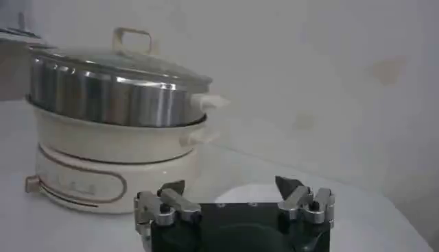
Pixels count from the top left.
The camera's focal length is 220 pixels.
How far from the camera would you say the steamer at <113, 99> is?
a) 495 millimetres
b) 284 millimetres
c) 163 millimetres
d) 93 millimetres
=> b) 284 millimetres
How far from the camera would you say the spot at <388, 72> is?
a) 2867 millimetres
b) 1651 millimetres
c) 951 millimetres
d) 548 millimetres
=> d) 548 millimetres
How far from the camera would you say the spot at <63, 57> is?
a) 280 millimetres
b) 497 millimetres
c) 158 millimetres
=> a) 280 millimetres
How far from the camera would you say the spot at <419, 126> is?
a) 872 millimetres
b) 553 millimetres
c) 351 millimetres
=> b) 553 millimetres
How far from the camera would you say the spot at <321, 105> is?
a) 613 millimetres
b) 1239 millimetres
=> a) 613 millimetres
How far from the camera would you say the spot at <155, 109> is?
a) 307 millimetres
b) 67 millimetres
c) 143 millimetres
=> a) 307 millimetres
